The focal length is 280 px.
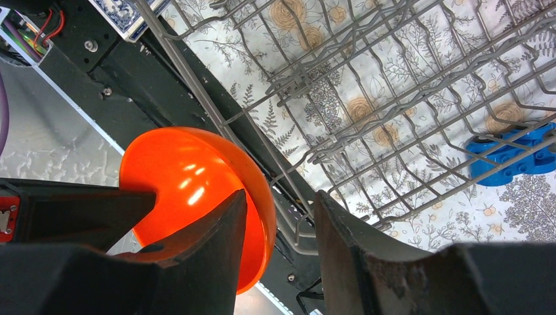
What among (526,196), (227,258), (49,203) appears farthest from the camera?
(526,196)

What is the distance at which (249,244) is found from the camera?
0.590 ft

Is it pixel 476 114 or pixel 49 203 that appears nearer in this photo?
pixel 49 203

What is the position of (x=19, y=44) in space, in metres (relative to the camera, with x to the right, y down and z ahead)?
(-0.325, -0.144, 0.350)

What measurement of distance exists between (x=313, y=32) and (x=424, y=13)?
4.88 inches

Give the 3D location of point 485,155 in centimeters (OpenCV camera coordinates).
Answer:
(22.3, -0.6, 30.5)

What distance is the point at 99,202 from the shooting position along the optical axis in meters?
0.167

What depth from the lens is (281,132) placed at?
0.359 meters

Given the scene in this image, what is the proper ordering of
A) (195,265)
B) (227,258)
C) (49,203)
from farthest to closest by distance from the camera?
(49,203) > (227,258) > (195,265)

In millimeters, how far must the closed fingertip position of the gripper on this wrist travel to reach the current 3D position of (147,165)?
97

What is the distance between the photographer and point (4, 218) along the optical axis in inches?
4.73

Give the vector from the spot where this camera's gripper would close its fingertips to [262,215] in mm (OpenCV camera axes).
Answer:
(-9, 11, 3)

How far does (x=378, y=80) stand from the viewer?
33.4 centimetres

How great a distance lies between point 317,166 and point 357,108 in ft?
0.284

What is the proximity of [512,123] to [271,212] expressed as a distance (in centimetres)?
30.5

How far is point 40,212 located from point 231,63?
25.4cm

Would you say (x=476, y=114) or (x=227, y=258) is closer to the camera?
(x=227, y=258)

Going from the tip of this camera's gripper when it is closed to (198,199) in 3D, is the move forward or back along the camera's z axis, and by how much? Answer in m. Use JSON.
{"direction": "forward", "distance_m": 0.060}

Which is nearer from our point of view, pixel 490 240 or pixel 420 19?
pixel 420 19

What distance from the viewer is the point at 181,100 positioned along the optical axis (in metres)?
0.354

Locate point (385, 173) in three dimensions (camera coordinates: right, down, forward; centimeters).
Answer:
(13.5, 1.6, 36.4)

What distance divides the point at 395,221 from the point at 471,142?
0.441ft

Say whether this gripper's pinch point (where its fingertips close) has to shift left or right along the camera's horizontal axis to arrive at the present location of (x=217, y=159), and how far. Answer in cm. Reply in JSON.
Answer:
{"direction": "left", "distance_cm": 4.2}

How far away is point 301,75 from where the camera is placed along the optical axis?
331mm

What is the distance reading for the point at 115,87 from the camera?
0.353 m

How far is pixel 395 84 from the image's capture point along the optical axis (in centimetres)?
33.4

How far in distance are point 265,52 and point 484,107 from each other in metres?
0.269
